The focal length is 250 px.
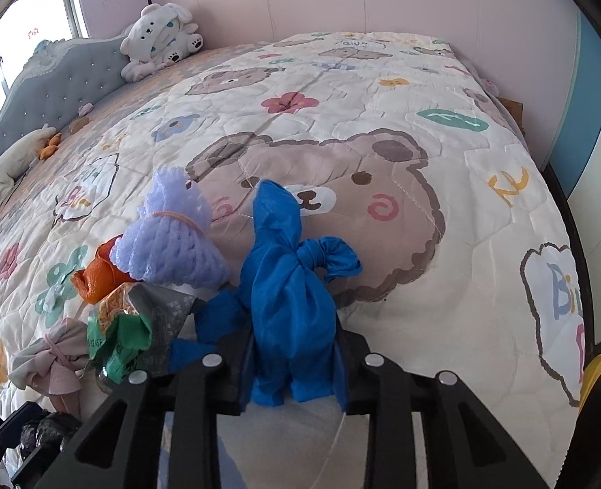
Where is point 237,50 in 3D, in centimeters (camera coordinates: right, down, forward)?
(-35.0, -111.3, 106.8)

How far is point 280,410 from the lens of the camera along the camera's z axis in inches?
3.69

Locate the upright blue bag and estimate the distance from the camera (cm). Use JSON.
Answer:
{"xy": [288, 311], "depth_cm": 9.5}

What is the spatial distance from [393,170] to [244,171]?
4.92 inches

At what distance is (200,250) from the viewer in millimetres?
121

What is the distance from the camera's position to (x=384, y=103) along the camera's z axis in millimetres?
290

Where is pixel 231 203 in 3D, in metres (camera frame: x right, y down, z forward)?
(-0.052, -0.031, 0.183)

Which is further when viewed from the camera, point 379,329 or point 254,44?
point 254,44

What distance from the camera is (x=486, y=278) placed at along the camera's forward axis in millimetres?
123

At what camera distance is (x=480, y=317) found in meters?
0.11

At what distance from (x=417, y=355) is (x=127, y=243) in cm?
15.3

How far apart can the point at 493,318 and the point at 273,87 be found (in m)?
0.45

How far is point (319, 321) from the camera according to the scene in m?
0.09

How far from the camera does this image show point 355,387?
6.6 centimetres

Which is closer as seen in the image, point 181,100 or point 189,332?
point 189,332

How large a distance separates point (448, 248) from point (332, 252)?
0.08 meters

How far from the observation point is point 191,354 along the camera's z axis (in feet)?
0.31

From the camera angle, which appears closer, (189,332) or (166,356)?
(166,356)
